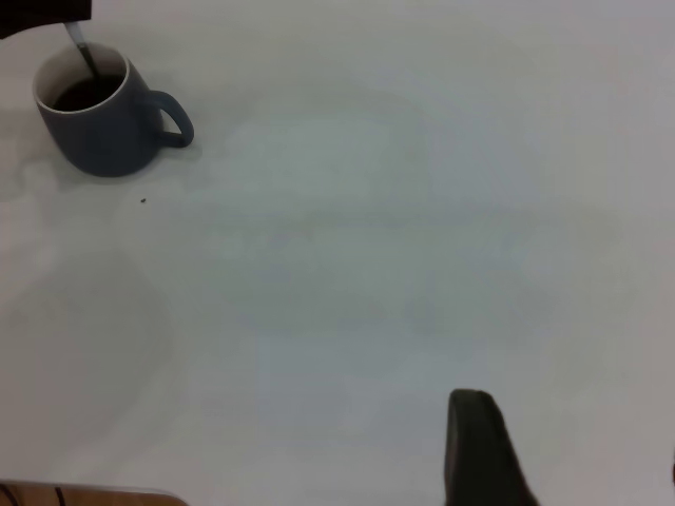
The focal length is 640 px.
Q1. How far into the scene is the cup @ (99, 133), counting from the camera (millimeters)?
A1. Close to 544 millimeters.

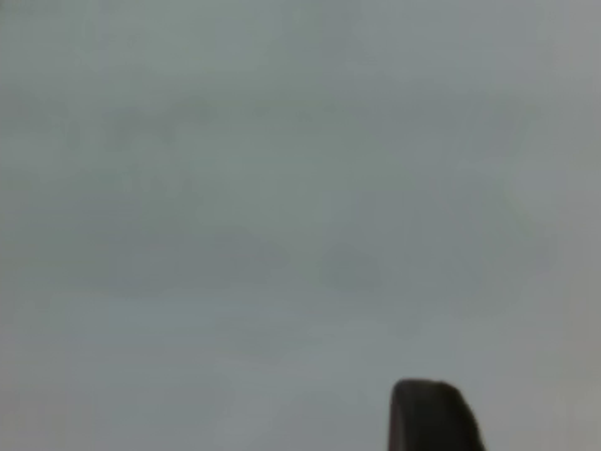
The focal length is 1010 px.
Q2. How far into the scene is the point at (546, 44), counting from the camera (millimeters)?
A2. Close to 594 millimeters.

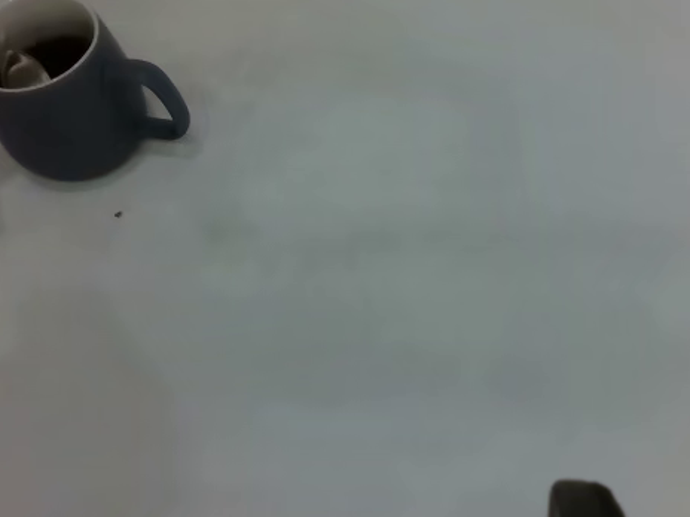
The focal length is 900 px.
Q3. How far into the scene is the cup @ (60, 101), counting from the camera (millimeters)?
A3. Close to 546 millimeters.

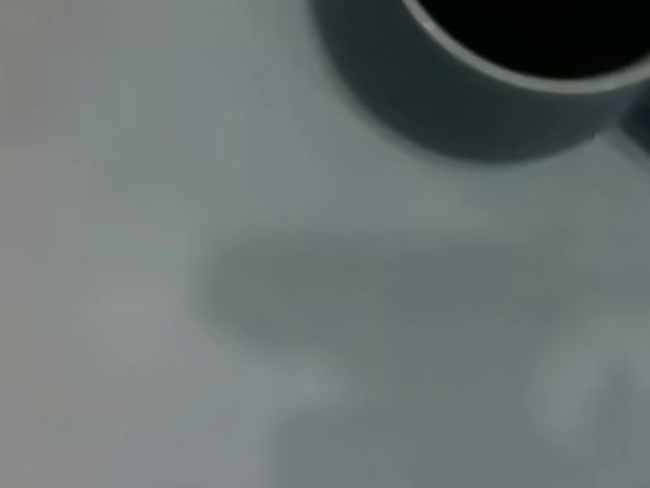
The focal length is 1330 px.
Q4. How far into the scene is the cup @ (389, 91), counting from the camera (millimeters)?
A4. Close to 344 millimeters.

